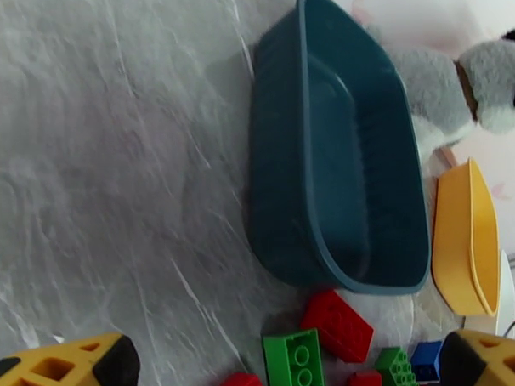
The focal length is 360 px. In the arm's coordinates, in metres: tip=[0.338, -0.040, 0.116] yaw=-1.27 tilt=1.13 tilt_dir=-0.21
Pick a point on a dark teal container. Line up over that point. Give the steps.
Dark teal container: at (339, 219)
Spot straight below the gripper: (141, 335)
Gap right in the image ≈ 0.165 m
Gap up in the image ≈ 0.104 m
Image right, in the arm's axes = (cos(yaw), sin(yaw)) = (cos(-1.27), sin(-1.27)) = (0.296, -0.955)
Image up, in the arm's axes = (-sin(yaw), cos(yaw)) = (0.955, 0.296)
Move = gap right × image right + gap up × image up = 0.165 × (0.296, -0.955) + 0.104 × (0.955, 0.296) = (0.148, -0.127) m
New position = tip + move = (0.338, -0.040) + (0.148, -0.127) = (0.486, -0.167) m
Distance to move = √(0.148² + (-0.127)²) = 0.195 m
Lined up before the move (within 0.02 m)? 0.195 ≥ 0.02, so no
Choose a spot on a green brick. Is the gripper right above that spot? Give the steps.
Green brick: at (292, 354)
Spot straight below the gripper: (141, 335)
Gap right in the image ≈ 0.091 m
Gap up in the image ≈ -0.007 m
Image right, in the arm's axes = (cos(yaw), sin(yaw)) = (cos(-1.27), sin(-1.27)) = (0.296, -0.955)
Image up, in the arm's axes = (-sin(yaw), cos(yaw)) = (0.955, 0.296)
Move = gap right × image right + gap up × image up = 0.091 × (0.296, -0.955) + (-0.007) × (0.955, 0.296) = (0.020, -0.089) m
New position = tip + move = (0.338, -0.040) + (0.020, -0.089) = (0.358, -0.129) m
Distance to move = √(0.020² + (-0.089)²) = 0.091 m
Lined up (within 0.02 m)? 0.091 ≥ 0.02, so no
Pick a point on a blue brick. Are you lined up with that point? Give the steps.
Blue brick: at (424, 360)
Spot straight below the gripper: (141, 335)
Gap right in the image ≈ 0.305 m
Gap up in the image ≈ -0.033 m
Image right, in the arm's axes = (cos(yaw), sin(yaw)) = (cos(-1.27), sin(-1.27)) = (0.296, -0.955)
Image up, in the arm's axes = (-sin(yaw), cos(yaw)) = (0.955, 0.296)
Move = gap right × image right + gap up × image up = 0.305 × (0.296, -0.955) + (-0.033) × (0.955, 0.296) = (0.059, -0.301) m
New position = tip + move = (0.338, -0.040) + (0.059, -0.301) = (0.397, -0.341) m
Distance to move = √(0.059² + (-0.301)²) = 0.307 m
Lined up (within 0.02 m)? 0.307 ≥ 0.02, so no
